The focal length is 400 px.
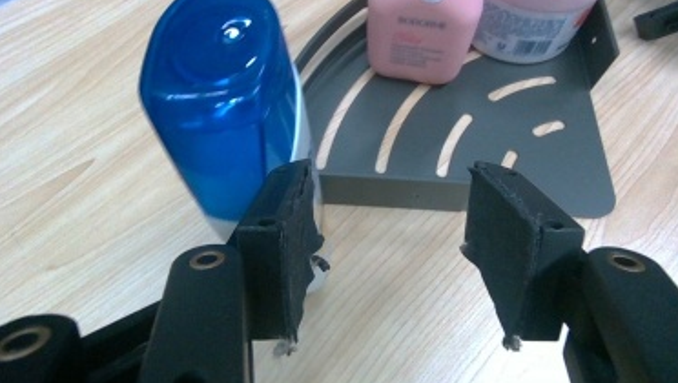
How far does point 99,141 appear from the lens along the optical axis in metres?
0.285

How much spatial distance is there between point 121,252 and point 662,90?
394 millimetres

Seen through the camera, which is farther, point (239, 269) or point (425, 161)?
point (425, 161)

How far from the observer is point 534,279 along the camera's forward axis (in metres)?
0.078

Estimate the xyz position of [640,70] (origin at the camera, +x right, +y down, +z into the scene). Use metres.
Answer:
(0.233, -0.093, 0.291)

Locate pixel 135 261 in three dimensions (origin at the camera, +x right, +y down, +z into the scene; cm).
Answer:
(-12.3, 4.3, 24.6)

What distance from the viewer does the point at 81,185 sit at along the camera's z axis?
270 millimetres

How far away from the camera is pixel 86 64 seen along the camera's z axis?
12.46 inches

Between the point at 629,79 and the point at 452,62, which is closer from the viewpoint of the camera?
the point at 452,62

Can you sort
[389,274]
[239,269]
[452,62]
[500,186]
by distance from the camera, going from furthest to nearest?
[452,62] → [389,274] → [500,186] → [239,269]

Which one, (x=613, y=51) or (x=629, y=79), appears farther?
(x=629, y=79)

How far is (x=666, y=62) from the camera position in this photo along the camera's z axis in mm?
292

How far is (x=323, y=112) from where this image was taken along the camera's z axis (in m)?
0.285

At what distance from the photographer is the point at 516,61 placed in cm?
29.1

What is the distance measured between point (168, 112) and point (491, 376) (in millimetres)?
206

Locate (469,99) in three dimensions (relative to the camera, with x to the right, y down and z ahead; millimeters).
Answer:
(96, -67, 284)

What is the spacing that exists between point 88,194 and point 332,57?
0.194m

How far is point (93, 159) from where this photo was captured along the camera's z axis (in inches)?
10.97

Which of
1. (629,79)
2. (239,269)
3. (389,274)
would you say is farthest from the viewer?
(629,79)

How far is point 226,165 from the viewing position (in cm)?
9.8

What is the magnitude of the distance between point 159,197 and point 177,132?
0.190m

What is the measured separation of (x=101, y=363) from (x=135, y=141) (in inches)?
9.78
